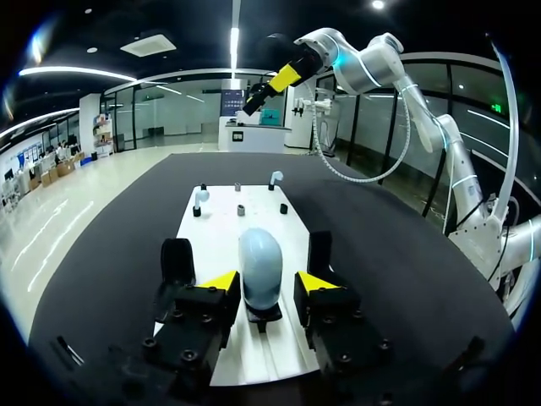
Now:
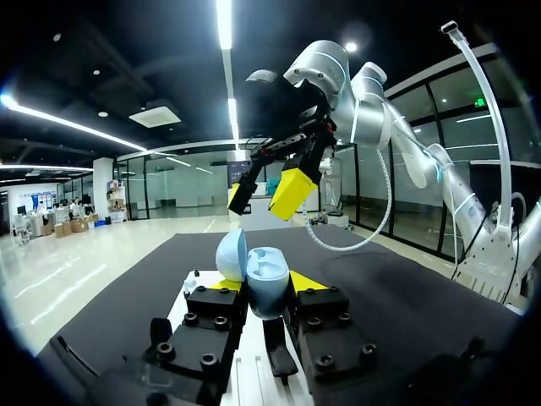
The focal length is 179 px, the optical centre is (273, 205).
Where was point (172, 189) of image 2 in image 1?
[161, 117]
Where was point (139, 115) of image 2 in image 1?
[132, 45]
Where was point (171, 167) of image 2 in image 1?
[161, 95]
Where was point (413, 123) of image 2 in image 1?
[425, 92]
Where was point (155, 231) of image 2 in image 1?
[142, 160]
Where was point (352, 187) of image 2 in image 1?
[348, 132]
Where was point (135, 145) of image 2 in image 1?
[125, 76]
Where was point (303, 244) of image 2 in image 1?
[309, 172]
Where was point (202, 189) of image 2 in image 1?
[192, 116]
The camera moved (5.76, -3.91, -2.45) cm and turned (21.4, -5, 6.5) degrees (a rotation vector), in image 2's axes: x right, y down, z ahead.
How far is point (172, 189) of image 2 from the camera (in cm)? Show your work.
In image 1: (161, 117)
Lens distortion: too large to triangulate
Depth ≈ 455.6 cm
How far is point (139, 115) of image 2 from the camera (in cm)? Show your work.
In image 1: (132, 45)
Lens distortion: too large to triangulate
Depth ≈ 242.8 cm
